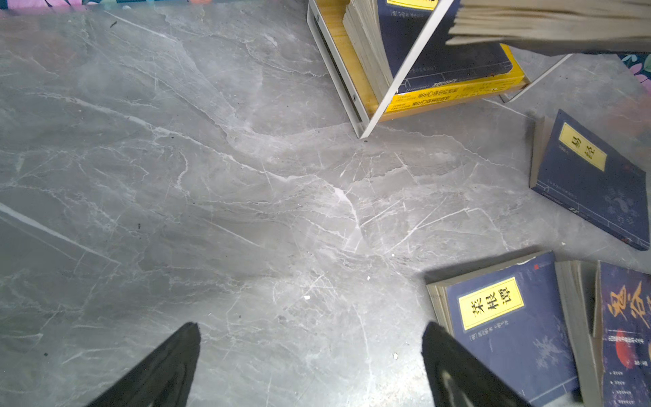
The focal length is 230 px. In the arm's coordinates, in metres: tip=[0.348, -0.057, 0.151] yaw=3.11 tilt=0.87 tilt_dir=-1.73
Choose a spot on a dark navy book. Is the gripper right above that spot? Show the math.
Dark navy book: at (446, 64)
Spot straight below the gripper: (288, 320)
Error right in the image: about 0.169 m
Error up in the image: about 0.251 m
Image right, in the arm's axes = (cos(yaw), sin(yaw)) = (cos(3.11), sin(3.11)) = (-1.000, 0.032)
Image up, in the arm's axes = (-sin(yaw), cos(yaw)) = (-0.032, -1.000)
Move = error right * image right + error up * image up = 0.169 * (-1.000, 0.032) + 0.251 * (-0.032, -1.000) = (-0.177, -0.246) m
Target = tip + move = (0.348, -0.057) + (-0.177, -0.246) = (0.171, -0.303) m
Length of the move = sqrt((-0.177)^2 + (-0.246)^2) = 0.303 m
Lined up (within 0.02 m)? 0.303 >= 0.02, so no
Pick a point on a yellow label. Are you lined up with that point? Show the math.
Yellow label: at (496, 300)
Spot straight below the gripper: (288, 320)
Error right in the image: about 0.230 m
Error up in the image: about 0.015 m
Image right, in the arm's axes = (cos(yaw), sin(yaw)) = (cos(3.11), sin(3.11)) = (-1.000, 0.032)
Image up, in the arm's axes = (-sin(yaw), cos(yaw)) = (-0.032, -1.000)
Move = error right * image right + error up * image up = 0.230 * (-1.000, 0.032) + 0.015 * (-0.032, -1.000) = (-0.230, -0.008) m
Target = tip + move = (0.348, -0.057) + (-0.230, -0.008) = (0.118, -0.065) m
Length of the move = sqrt((-0.230)^2 + (-0.008)^2) = 0.230 m
Lined up (within 0.02 m)? 0.230 >= 0.02, so no
